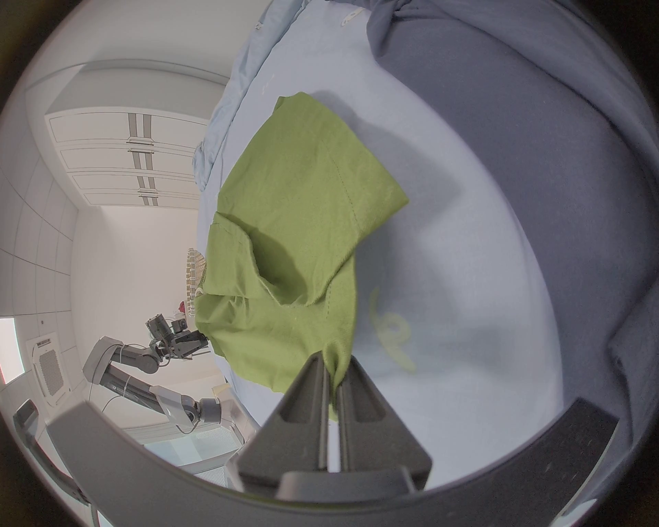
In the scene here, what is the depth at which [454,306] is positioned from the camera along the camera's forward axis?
0.226 feet

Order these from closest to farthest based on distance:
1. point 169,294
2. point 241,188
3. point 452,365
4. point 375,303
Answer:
1. point 452,365
2. point 375,303
3. point 241,188
4. point 169,294

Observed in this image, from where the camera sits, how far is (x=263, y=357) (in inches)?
7.46

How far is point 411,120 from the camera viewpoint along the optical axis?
0.258 ft

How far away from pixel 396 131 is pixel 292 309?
149 millimetres

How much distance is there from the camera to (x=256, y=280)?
17.8 centimetres

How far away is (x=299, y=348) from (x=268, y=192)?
0.149 metres

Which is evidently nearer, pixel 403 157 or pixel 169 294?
pixel 403 157

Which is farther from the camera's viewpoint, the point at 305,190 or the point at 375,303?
the point at 305,190

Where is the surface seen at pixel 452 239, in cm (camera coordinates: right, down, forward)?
(5.5, -1.1, 7.0)

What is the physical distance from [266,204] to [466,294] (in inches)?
7.01

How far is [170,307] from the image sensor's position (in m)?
2.323

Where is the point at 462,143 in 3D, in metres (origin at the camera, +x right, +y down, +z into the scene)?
(0.063, -0.056, 0.061)

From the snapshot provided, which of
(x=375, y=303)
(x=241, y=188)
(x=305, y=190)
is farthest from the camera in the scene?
(x=241, y=188)

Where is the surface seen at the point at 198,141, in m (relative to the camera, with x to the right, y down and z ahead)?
(-1.014, -0.950, 1.019)

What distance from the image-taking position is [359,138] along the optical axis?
0.337ft

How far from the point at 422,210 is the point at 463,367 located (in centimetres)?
7.8

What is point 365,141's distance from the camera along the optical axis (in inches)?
3.94

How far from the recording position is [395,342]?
90 millimetres

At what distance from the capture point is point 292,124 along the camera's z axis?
135 millimetres

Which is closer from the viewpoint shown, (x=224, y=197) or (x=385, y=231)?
(x=385, y=231)

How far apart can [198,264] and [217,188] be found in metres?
0.267

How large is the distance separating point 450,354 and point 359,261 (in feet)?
0.228
